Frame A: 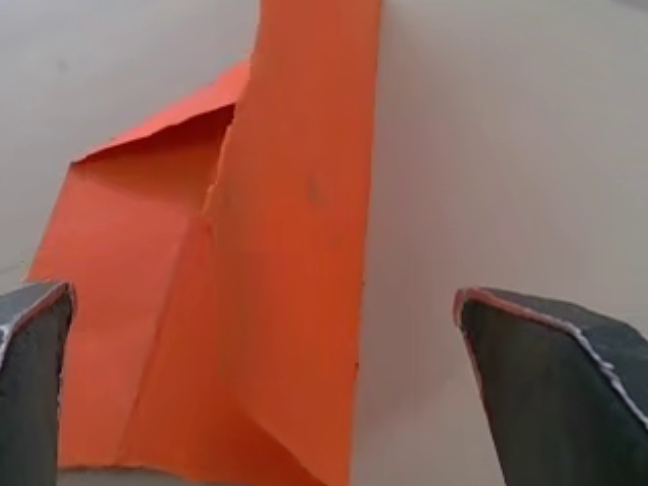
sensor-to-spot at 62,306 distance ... 4.1 inches.
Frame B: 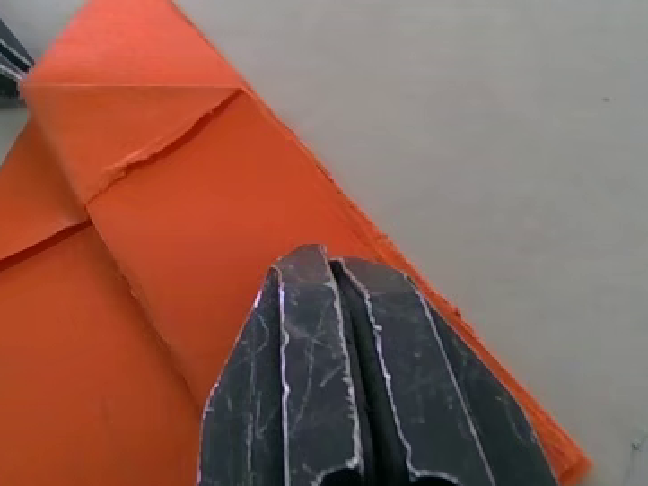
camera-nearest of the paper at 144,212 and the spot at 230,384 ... The spot at 230,384.
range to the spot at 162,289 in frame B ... 4.4 inches.
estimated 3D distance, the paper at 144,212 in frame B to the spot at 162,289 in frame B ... 0.6 inches.
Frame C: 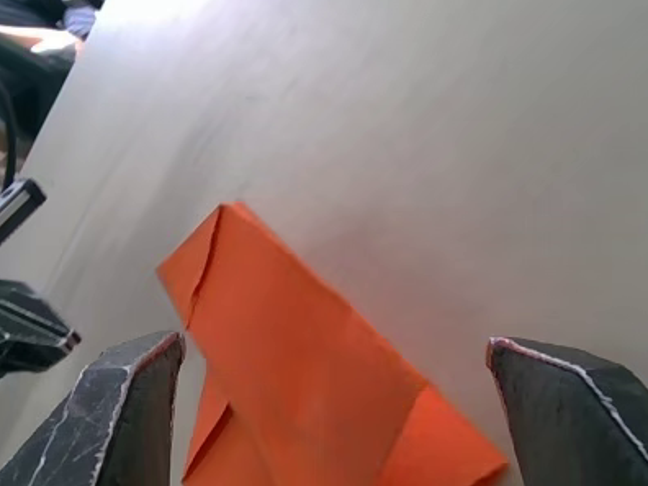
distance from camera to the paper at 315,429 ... 5.2 inches.
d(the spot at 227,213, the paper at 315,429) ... 3.9 inches.
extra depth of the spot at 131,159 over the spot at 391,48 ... 6.6 inches.
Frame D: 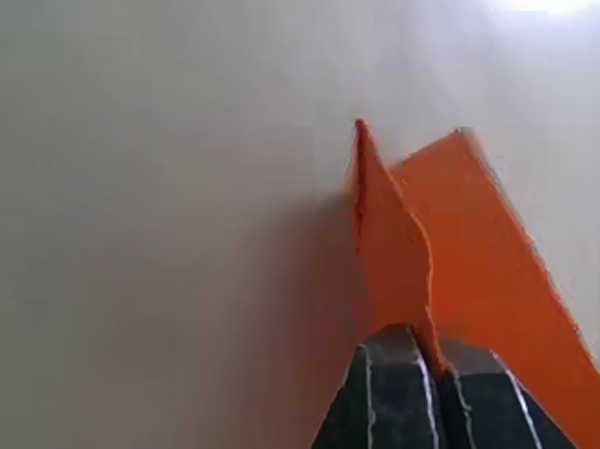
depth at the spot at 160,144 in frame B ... 5.1 inches.
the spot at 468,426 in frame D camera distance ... 2.6 inches.
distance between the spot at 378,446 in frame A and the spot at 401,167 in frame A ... 2.9 inches.
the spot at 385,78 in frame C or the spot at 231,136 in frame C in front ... The spot at 385,78 in frame C.
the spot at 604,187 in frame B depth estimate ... 4.7 inches.
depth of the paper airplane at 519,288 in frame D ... 5.5 inches.
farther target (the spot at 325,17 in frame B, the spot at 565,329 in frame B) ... The spot at 325,17 in frame B.
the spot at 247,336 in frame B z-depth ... 3.0 inches.
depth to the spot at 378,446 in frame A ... 5.8 inches.
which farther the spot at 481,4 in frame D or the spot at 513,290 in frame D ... The spot at 481,4 in frame D.
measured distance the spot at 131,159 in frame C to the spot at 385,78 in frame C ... 8.6 inches.
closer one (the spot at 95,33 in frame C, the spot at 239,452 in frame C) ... The spot at 239,452 in frame C.
